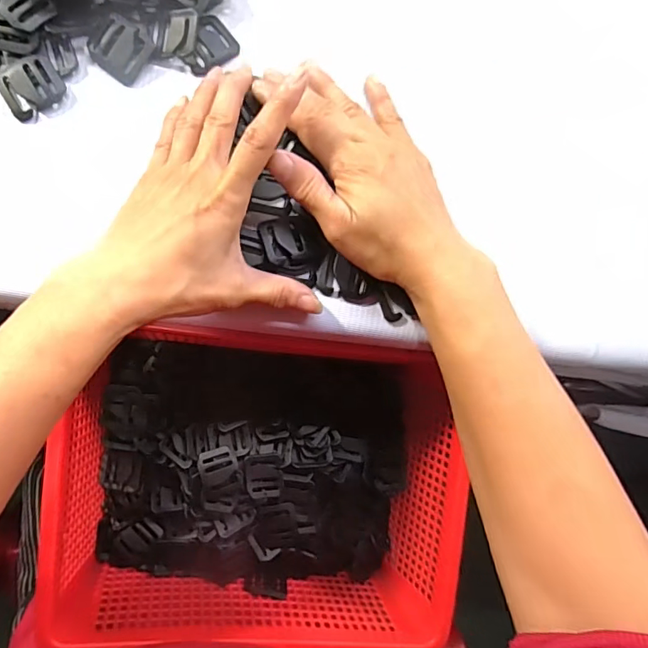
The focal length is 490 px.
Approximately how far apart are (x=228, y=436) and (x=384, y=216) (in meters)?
0.219

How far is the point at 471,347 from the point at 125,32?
27.3 centimetres

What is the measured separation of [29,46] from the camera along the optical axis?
10.66 inches

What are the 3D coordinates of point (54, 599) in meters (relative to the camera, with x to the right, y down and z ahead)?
(-0.180, 0.183, 0.302)

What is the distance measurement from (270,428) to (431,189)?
220 mm

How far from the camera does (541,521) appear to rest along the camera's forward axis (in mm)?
256

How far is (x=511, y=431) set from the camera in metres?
0.265

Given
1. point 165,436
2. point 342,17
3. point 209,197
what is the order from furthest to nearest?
point 342,17 → point 165,436 → point 209,197

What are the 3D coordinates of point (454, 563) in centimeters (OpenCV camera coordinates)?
(9.6, 18.3, 38.4)

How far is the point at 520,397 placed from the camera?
10.35 inches

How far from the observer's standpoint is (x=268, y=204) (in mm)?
304

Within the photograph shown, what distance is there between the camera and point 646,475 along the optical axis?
1.215 meters

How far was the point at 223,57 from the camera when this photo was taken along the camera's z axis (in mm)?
305

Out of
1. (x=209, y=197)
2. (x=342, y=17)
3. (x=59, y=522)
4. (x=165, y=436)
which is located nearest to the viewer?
(x=209, y=197)

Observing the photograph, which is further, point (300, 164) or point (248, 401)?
point (248, 401)

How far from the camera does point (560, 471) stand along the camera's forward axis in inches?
10.14

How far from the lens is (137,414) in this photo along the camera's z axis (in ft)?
1.215

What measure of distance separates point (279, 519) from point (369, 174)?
0.920 ft

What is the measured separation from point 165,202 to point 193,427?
0.197m

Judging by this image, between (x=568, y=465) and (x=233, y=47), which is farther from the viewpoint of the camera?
(x=233, y=47)

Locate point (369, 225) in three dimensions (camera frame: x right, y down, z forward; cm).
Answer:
(2.2, -5.3, 27.0)

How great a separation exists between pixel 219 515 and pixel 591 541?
0.255 m

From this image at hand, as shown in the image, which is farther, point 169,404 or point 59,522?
point 169,404
